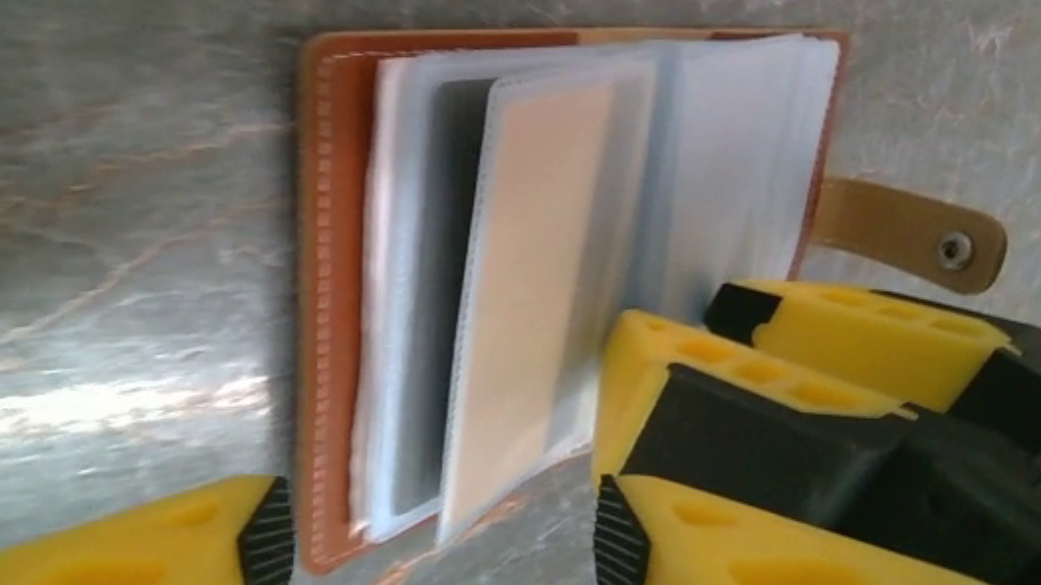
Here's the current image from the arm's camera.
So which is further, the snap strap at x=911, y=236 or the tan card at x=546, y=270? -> The snap strap
